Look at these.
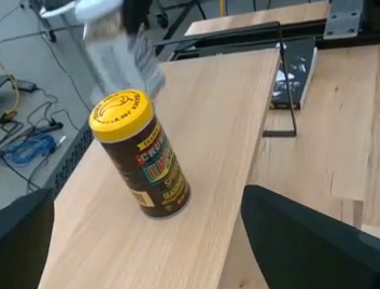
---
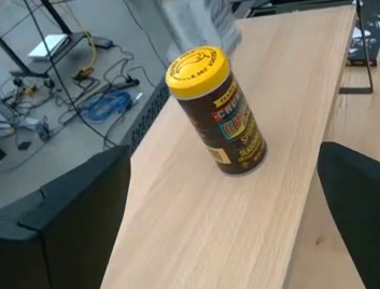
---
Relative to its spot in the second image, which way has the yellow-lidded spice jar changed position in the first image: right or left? left
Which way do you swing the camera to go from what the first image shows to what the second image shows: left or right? left
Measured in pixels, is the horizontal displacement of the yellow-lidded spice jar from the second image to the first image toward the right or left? left
